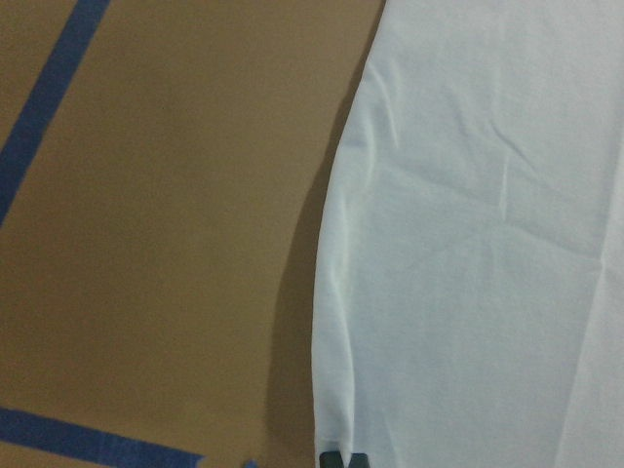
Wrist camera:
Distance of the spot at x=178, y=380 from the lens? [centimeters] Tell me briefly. The camera sees the spot at x=178, y=380 at a depth of 16cm.
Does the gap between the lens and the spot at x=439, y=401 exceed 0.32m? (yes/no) No
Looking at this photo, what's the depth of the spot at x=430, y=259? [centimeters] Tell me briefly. The spot at x=430, y=259 sits 20cm from the camera.
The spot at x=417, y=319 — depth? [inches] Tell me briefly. The depth of the spot at x=417, y=319 is 8in.
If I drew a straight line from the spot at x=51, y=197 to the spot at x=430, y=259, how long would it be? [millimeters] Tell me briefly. The real-world distance between the spot at x=51, y=197 and the spot at x=430, y=259 is approximately 150mm.
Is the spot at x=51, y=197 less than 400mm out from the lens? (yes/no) Yes
